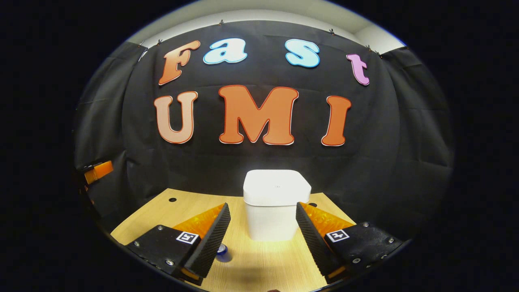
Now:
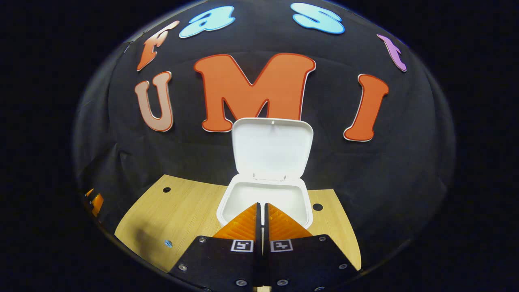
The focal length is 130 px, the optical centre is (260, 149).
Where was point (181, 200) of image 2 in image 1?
[188, 208]
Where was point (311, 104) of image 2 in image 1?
[296, 121]
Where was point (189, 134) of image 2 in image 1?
[204, 146]
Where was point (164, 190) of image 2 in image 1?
[169, 199]
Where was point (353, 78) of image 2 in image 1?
[323, 100]
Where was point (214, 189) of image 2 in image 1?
[218, 199]
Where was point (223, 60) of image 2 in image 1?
[240, 90]
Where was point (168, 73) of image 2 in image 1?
[195, 93]
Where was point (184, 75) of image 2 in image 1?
[207, 96]
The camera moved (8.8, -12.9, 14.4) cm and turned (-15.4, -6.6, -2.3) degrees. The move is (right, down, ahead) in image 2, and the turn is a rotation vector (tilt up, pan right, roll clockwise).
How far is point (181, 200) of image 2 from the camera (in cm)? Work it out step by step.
In image 1: (188, 208)
Lens distortion: too large to triangulate
Depth ≈ 55.9 cm
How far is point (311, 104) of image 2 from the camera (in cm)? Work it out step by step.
In image 1: (296, 121)
Lens distortion: too large to triangulate
Depth ≈ 36.5 cm
